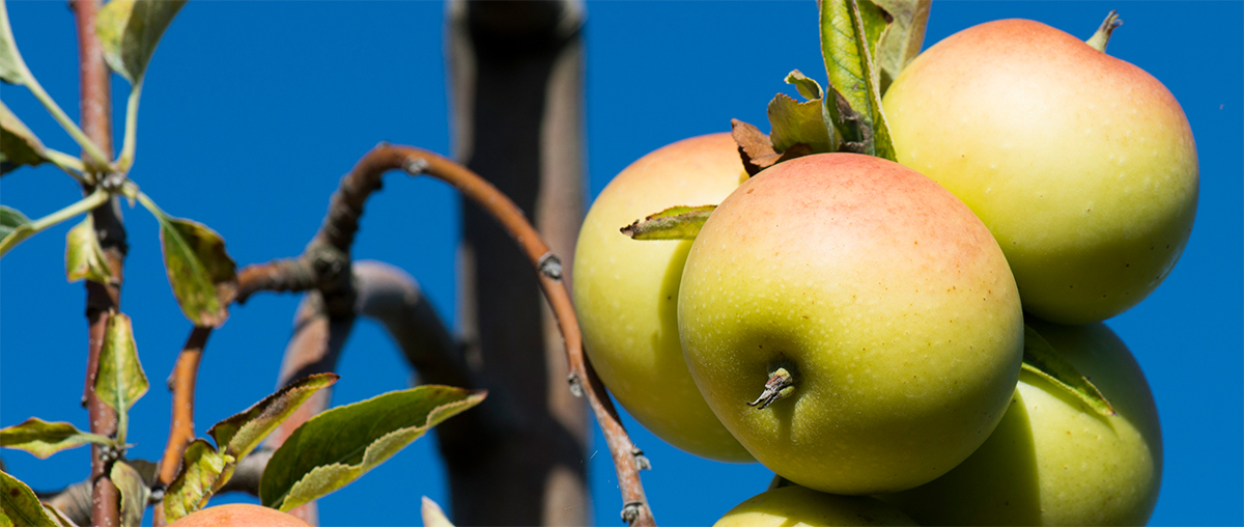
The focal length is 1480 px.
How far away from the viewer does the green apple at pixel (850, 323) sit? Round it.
28 cm
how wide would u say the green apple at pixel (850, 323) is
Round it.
7 cm
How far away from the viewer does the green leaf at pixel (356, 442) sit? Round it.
32 cm
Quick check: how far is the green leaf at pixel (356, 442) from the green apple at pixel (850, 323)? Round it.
11 cm
